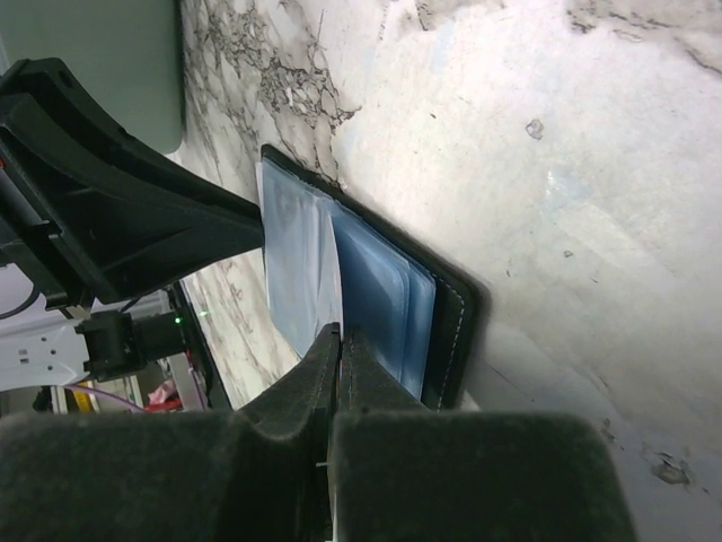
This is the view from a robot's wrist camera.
Please tell me whether pixel (x=185, y=72) or pixel (x=456, y=216) is farther from the camera.
=> Pixel (x=185, y=72)
Is pixel (x=671, y=44) out past 6 cm from the camera? (yes/no)
=> Yes
By how much does the camera's distance to pixel (x=481, y=224) exceed its distance to pixel (x=686, y=475)?
=> About 3 cm
